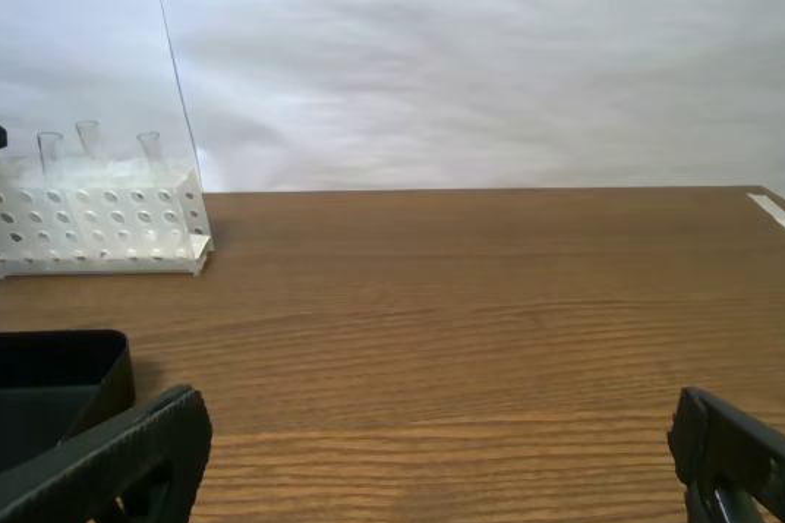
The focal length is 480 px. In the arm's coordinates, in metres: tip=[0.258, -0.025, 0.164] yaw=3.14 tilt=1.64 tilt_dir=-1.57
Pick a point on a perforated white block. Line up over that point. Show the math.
Perforated white block: pixel (107, 219)
Where the gripper would land: below the picture
Gap right in the picture ≈ -0.298 m
Gap up in the picture ≈ 0.280 m
Picture right, in the arm's axes = (cos(yaw), sin(yaw)) = (cos(3.14), sin(3.14)) = (-1.000, 0.002)
Picture up, in the arm's axes = (-sin(yaw), cos(yaw)) = (-0.002, -1.000)
Move = gap right * picture right + gap up * picture up = -0.298 * (-1.000, 0.002) + 0.280 * (-0.002, -1.000) = (0.297, -0.281) m
Goal = tip + move = (0.258, -0.025) + (0.297, -0.281) = (0.555, -0.306) m
Distance to move = sqrt(0.297^2 + (-0.281)^2) = 0.409 m
Lined up before the move (within 0.02 m)? 0.409 >= 0.02, so no
